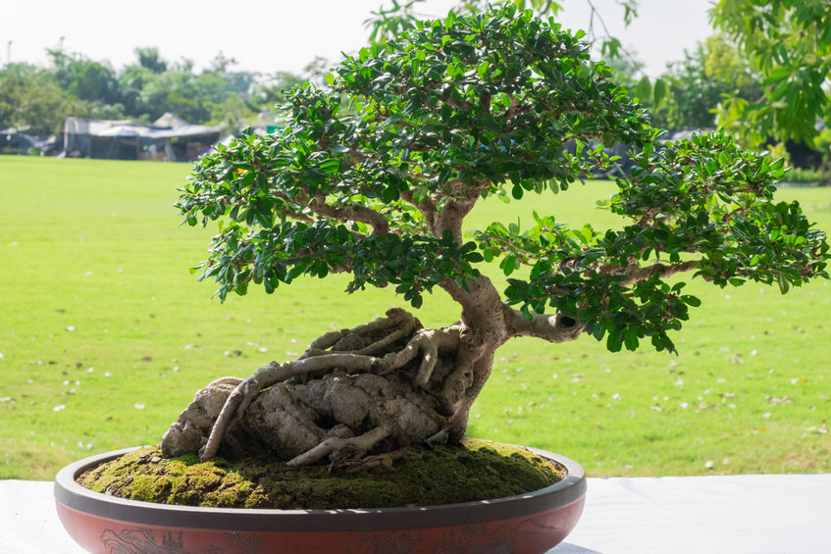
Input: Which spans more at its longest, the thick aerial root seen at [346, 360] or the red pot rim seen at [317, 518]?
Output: In real life, the red pot rim.
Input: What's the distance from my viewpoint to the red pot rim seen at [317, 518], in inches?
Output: Roughly 39 inches.
